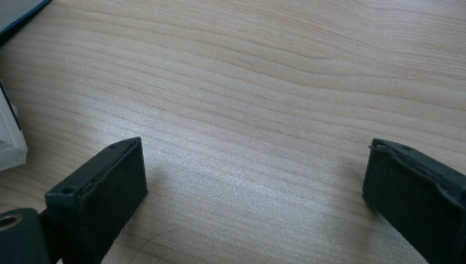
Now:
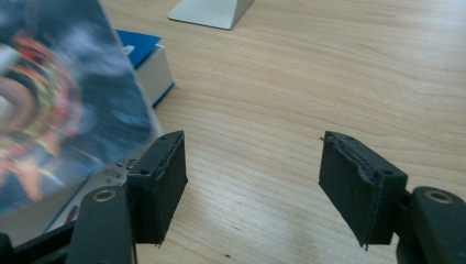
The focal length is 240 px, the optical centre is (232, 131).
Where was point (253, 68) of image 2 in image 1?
out of view
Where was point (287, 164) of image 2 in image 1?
[195, 98]
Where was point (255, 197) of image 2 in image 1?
[147, 142]
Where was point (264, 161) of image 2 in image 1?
[165, 95]
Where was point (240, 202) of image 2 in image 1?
hidden
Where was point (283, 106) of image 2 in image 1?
[199, 24]
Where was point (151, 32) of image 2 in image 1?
out of view
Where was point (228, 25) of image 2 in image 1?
out of view
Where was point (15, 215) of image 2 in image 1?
out of view
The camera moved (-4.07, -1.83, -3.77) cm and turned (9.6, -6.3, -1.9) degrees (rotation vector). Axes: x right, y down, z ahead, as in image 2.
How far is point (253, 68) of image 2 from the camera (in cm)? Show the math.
Match in image 1: out of view, so can't triangulate
Depth by eye ≈ 21.1 cm
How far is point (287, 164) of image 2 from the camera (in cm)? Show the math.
Match in image 1: (195, 98)
Lens distortion: small
Without the rotation = (195, 98) rotated by (-9.6, 6.3, 1.9) degrees = (222, 138)
Disparity in x = 222 - 287 = -65 px
Pixels from centre = 222 - 232 = -10 px
Depth = (focal length × move right - pixels from centre × move ahead) / disparity = (240 × (-4.07) - (-10) × (-3.77)) / (-65) = (-976.8 - 37.7) / (-65) = -1014.5 / (-65) = 15.6 cm
